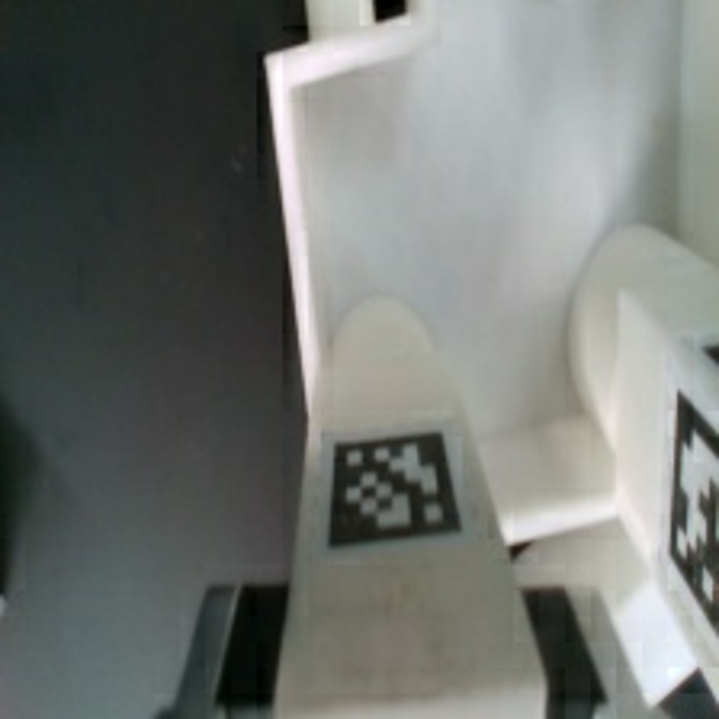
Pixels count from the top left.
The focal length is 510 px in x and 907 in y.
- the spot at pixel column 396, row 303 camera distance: 0.124 m
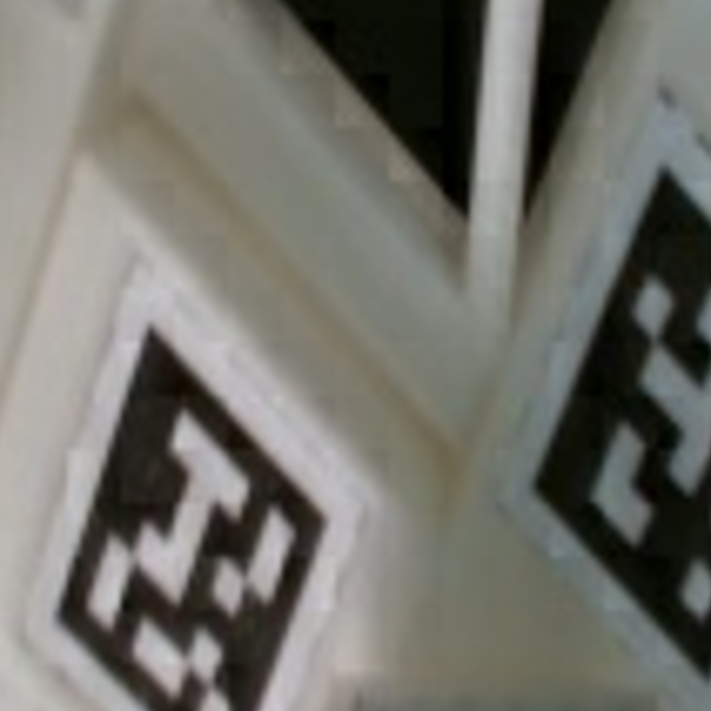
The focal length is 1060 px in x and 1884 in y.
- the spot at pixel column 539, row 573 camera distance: 0.106 m
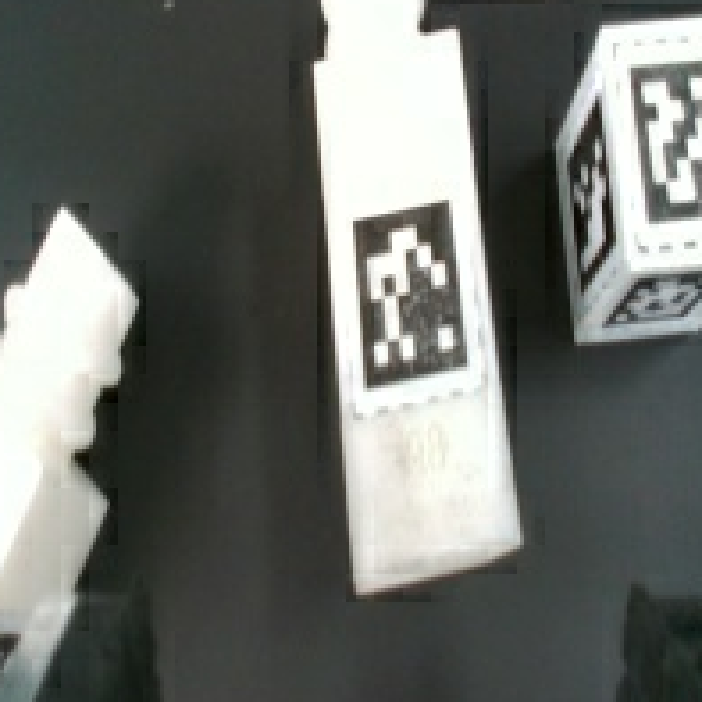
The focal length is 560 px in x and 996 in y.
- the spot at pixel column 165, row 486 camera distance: 0.133 m
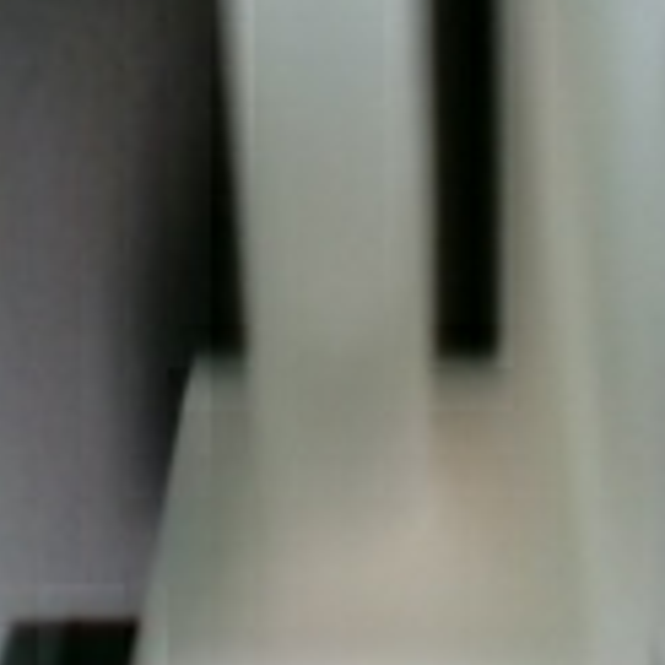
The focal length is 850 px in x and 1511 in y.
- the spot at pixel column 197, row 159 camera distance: 0.082 m
